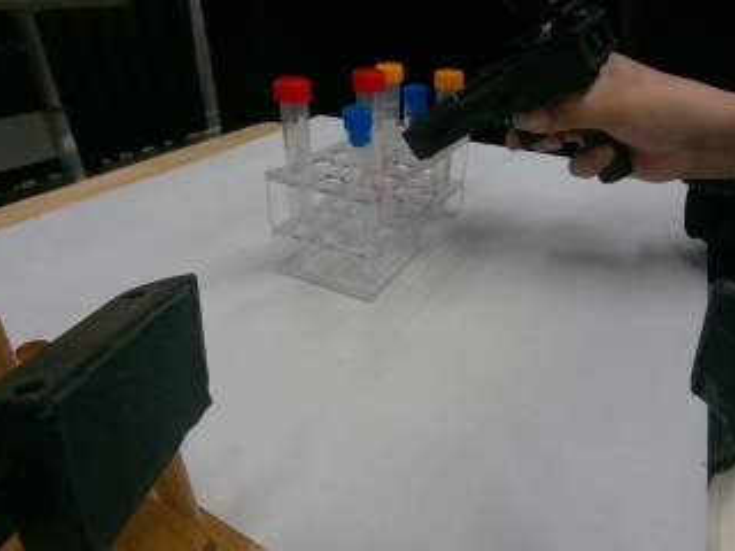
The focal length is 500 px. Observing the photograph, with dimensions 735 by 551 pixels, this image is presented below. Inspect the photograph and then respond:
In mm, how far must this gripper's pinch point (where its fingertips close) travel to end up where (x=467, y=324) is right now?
196

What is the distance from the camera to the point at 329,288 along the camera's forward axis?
0.339 metres

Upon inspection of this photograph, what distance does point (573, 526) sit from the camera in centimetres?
18.9

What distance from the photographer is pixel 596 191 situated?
0.481m

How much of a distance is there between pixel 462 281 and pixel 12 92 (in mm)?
2162

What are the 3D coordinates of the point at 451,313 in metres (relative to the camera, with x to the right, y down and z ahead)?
(0.053, 0.024, 0.311)

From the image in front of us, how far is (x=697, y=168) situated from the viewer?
0.300m

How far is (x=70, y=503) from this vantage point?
5.9 centimetres

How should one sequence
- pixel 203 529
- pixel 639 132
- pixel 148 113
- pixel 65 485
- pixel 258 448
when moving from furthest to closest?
pixel 148 113 > pixel 639 132 > pixel 258 448 > pixel 203 529 > pixel 65 485

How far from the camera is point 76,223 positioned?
1.393 feet

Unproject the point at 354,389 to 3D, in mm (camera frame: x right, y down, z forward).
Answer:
(-6, 58, 257)

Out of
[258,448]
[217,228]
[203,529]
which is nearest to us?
[203,529]

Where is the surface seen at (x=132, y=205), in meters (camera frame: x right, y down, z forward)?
(-0.207, -0.062, 0.455)

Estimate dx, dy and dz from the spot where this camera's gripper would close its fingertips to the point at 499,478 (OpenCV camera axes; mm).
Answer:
(39, 79, 96)

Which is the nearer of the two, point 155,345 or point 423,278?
point 155,345

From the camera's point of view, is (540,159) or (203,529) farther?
(540,159)

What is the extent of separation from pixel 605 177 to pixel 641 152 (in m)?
0.028

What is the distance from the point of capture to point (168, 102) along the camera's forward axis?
97.91 inches

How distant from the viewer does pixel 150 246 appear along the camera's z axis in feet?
1.284

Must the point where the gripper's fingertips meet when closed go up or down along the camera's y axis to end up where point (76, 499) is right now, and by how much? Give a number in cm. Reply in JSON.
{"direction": "down", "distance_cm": 1.8}

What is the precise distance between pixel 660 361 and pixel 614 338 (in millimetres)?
28

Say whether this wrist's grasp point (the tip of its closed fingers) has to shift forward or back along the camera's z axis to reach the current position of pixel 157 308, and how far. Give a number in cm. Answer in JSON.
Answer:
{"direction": "back", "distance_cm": 3.7}

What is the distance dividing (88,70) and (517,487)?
246.6cm

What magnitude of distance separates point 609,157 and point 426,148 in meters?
0.122

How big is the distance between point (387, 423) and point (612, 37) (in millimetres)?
248

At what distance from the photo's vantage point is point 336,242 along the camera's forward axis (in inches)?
13.23

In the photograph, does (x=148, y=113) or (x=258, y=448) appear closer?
(x=258, y=448)
